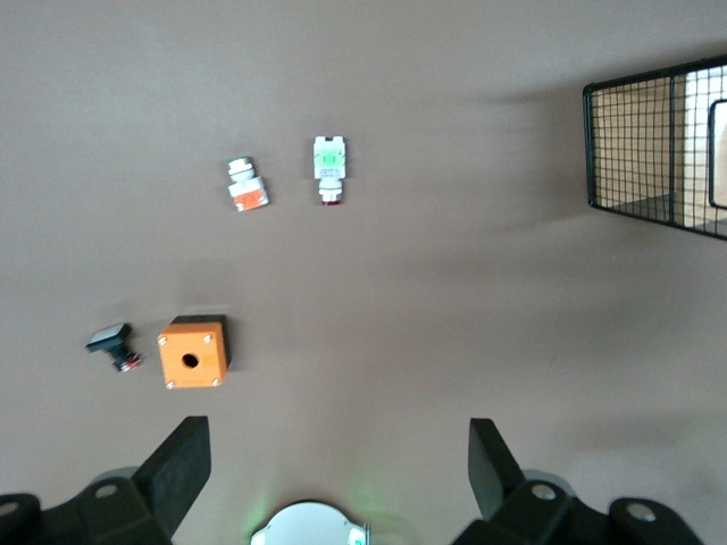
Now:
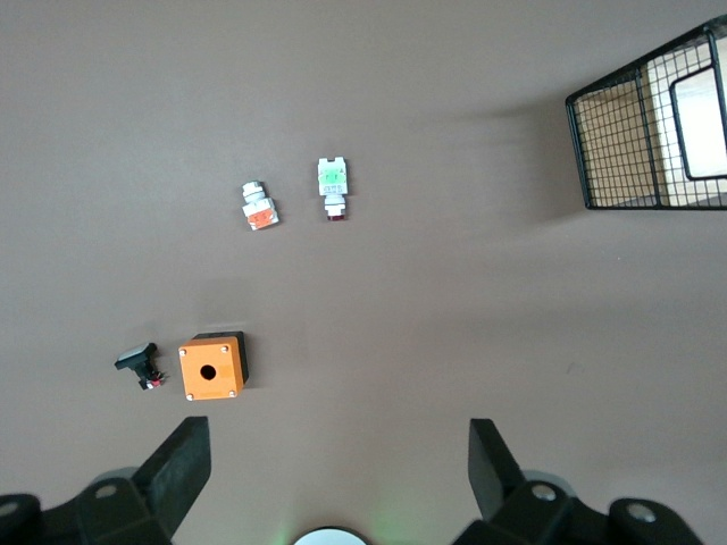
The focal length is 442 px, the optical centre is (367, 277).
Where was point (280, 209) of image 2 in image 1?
[269, 188]
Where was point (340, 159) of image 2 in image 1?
[339, 139]
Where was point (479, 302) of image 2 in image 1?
[472, 294]
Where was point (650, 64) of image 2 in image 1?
[691, 75]
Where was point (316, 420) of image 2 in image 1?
[300, 403]
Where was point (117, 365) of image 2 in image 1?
[90, 347]
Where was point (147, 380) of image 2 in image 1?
[122, 362]
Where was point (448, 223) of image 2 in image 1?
[448, 212]
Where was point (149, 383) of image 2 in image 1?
[124, 364]
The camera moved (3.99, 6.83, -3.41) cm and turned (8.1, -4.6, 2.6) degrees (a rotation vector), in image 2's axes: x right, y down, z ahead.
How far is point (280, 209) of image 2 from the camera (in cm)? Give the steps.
Match in image 1: (269, 188)
Lens distortion: small
Corrected for the turn = (269, 188) rotated by (-8.1, 4.6, -2.6) degrees = (305, 256)
Shift in y = 256 − 209 = 47 px
Pixels from centre = 256 − 277 = -21 px
Depth = (focal length × move down − pixels from centre × move ahead) ÷ shift = (442 × 6.83 − (-21) × (-3.41)) ÷ 47 = (3018.86 − 71.61) ÷ 47 = 2947.25 ÷ 47 = 62.7 cm
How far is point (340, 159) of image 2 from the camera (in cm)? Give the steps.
Match in image 1: (339, 139)
Lens distortion: small
Corrected for the turn = (339, 139) rotated by (-8.1, 4.6, -2.6) degrees = (370, 206)
Shift in y = 206 − 159 = 47 px
Pixels from centre = 206 − 277 = -71 px
Depth = (focal length × move down − pixels from centre × move ahead) ÷ shift = (442 × 6.83 − (-71) × (-3.41)) ÷ 47 = (3018.86 − 242.11) ÷ 47 = 2776.75 ÷ 47 = 59.1 cm
